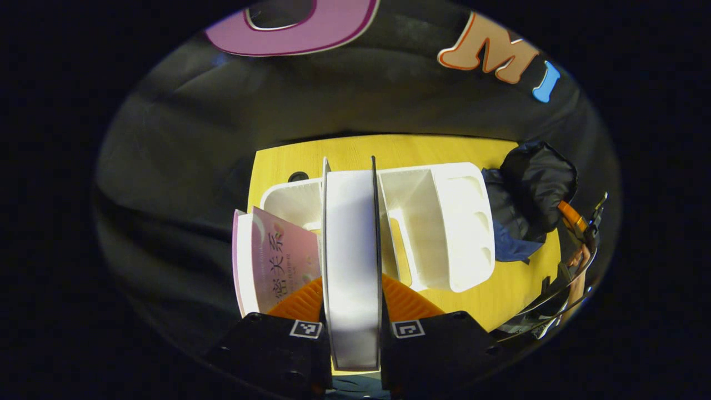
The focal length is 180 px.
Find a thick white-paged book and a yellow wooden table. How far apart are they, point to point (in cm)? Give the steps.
Thick white-paged book: at (350, 261), depth ~ 10.5 cm
Yellow wooden table: at (355, 149), depth ~ 47.1 cm
Difference in the image plane ~ 20.9 cm
Depth difference = 47.1 - 10.5 = 36.6 cm
Distance = sqrt(difference in the image plane**2 + depth difference**2) = sqrt(20.9**2 + 36.6**2) = 42.1 cm
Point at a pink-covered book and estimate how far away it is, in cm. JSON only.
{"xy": [274, 261], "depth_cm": 16.4}
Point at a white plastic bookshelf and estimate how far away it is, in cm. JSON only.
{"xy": [444, 223], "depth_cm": 23.2}
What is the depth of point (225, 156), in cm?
37.4
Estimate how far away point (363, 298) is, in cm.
9.6
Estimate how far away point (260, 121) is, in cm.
33.6
